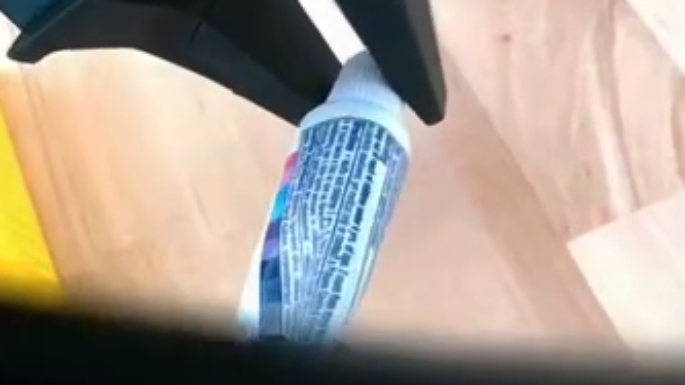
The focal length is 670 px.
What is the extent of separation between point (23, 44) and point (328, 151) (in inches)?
2.35

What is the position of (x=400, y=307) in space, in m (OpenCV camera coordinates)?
(0.015, 0.032, 0.187)

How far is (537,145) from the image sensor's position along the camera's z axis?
19.4 centimetres

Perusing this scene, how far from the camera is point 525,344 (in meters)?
0.177

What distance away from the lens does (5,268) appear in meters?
0.177

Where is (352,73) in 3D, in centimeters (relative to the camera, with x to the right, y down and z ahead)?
(0.2, -2.5, 14.4)

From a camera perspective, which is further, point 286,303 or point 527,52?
point 527,52

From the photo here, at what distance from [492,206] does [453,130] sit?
0.026 meters

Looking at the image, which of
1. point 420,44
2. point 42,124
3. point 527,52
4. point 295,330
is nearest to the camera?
point 295,330

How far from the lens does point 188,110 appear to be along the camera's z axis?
0.227 meters

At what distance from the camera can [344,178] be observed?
12.1 centimetres

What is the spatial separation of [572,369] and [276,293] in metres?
0.096

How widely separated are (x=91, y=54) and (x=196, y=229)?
8.7 cm

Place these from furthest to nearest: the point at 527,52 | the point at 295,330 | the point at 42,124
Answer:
the point at 42,124
the point at 527,52
the point at 295,330

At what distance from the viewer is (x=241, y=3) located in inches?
5.54

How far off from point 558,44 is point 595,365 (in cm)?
9.0

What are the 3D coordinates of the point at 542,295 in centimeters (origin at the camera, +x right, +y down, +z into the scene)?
(5.1, 2.7, 18.0)

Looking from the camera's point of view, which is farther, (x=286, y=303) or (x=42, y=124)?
(x=42, y=124)

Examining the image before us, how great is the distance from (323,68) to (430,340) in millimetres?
78

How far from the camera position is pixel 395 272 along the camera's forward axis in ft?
0.626

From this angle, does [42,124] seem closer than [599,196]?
No

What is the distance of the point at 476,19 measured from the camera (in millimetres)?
211

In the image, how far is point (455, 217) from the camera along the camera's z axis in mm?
192
